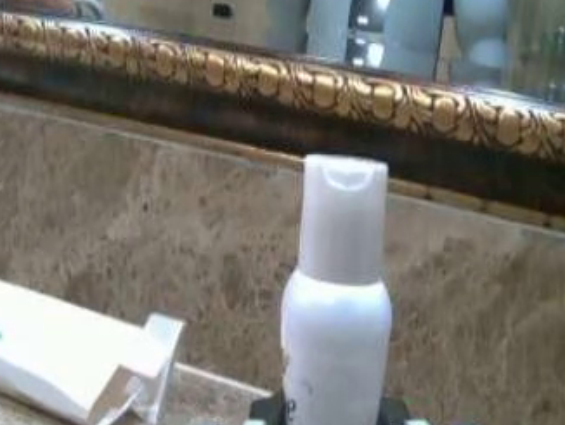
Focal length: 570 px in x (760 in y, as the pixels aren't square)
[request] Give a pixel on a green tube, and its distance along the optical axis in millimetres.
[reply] No green tube in view, so I can't say.
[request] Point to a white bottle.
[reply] (333, 330)
